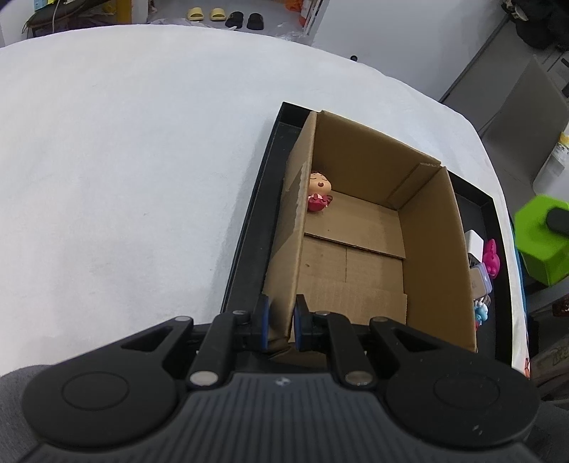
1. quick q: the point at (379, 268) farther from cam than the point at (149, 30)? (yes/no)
no
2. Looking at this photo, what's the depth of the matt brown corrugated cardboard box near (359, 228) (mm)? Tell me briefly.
Roughly 283 mm.
